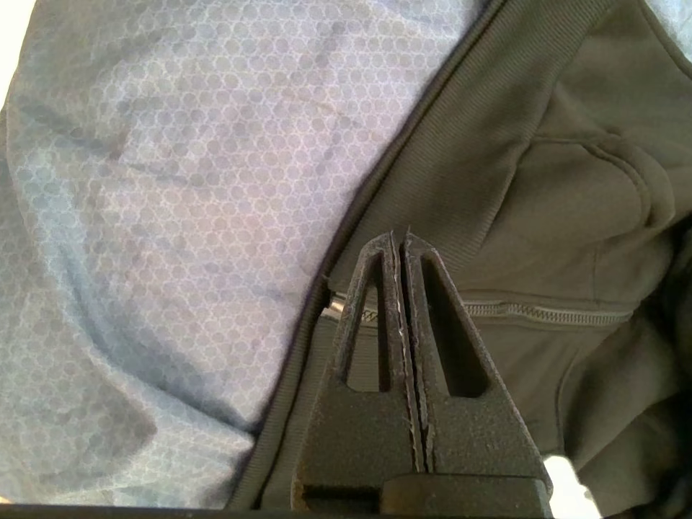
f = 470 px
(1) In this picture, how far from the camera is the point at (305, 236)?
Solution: The point at (305, 236) lies at roughly 24.6 centimeters from the camera.
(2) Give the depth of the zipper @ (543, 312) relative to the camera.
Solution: The z-distance from the camera to the zipper @ (543, 312) is 29.4 centimeters.
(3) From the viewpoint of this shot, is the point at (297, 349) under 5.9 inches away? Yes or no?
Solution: No.
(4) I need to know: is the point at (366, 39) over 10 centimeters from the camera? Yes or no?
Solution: Yes.
